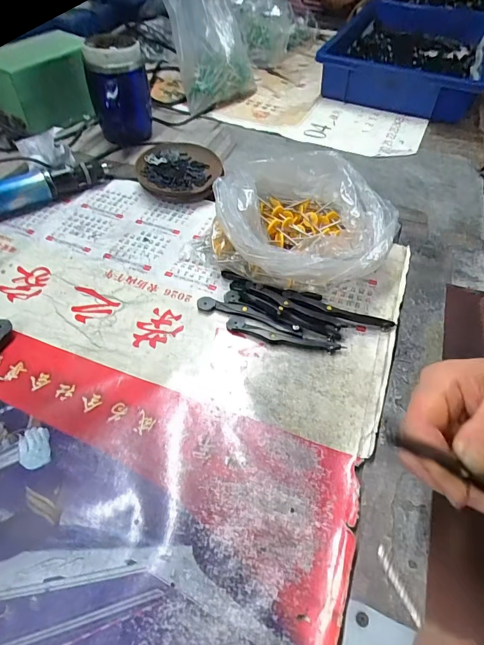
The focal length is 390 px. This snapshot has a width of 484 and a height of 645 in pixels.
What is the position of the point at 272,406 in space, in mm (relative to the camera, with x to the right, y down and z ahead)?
(26, 73, 343)

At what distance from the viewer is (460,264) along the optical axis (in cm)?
45.6

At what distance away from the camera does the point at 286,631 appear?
24.4 centimetres

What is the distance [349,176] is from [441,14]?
0.990 metres

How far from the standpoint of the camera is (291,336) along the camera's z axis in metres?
0.386

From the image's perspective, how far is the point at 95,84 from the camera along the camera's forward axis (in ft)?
1.805

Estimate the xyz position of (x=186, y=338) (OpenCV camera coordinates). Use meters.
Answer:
(-0.054, 0.016, 0.388)

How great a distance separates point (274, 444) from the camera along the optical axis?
320 millimetres

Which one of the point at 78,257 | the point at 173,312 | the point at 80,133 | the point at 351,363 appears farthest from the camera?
the point at 80,133

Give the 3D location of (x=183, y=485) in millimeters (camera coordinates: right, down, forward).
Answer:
(-45, 124, 299)

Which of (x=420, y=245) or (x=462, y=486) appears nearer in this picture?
(x=462, y=486)

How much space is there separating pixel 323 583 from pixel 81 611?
15.7 centimetres

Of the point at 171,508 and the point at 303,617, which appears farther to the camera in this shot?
the point at 171,508

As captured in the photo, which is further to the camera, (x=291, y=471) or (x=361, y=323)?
(x=361, y=323)

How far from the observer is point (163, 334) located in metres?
0.391

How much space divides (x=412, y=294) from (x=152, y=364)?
28.4cm

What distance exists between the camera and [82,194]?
535 mm

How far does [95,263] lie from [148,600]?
335 millimetres

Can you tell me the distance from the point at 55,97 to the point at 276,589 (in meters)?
0.701

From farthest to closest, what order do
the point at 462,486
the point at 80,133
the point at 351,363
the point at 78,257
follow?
the point at 80,133 > the point at 78,257 > the point at 351,363 > the point at 462,486

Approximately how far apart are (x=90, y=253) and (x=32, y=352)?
5.59 inches

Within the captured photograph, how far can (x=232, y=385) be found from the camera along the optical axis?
356 mm

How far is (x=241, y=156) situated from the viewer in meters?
0.600
